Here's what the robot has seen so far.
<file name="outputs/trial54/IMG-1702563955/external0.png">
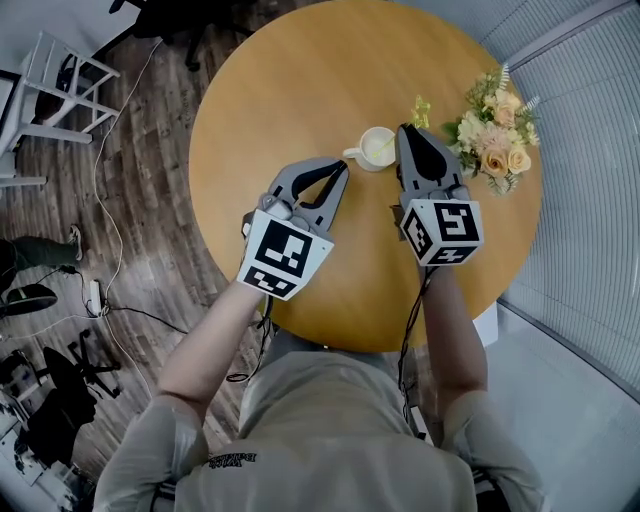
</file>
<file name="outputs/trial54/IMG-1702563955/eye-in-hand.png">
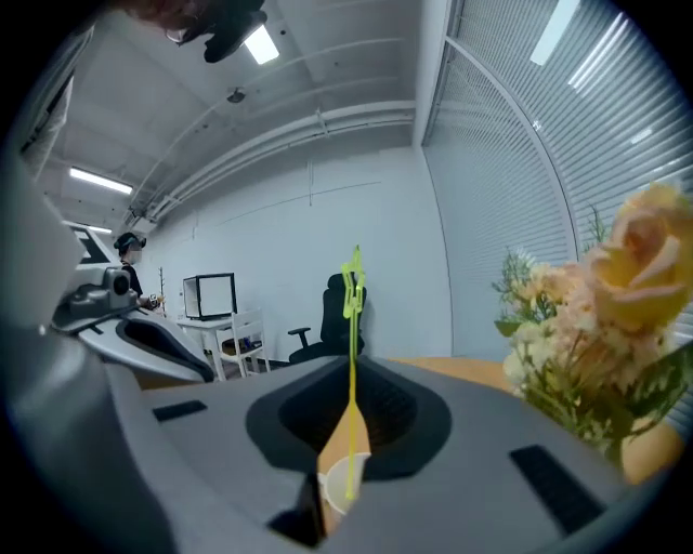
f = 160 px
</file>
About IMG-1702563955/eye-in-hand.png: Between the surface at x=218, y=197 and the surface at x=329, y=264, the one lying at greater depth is the surface at x=218, y=197.
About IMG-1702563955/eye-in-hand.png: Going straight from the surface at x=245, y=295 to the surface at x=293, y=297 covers 0.78 m.
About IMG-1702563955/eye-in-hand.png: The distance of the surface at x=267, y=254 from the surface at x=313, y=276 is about 0.71 m.
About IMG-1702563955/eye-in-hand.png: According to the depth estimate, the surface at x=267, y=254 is 1.97 m from the camera.
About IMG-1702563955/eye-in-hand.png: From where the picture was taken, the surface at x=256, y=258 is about 2.00 m away.
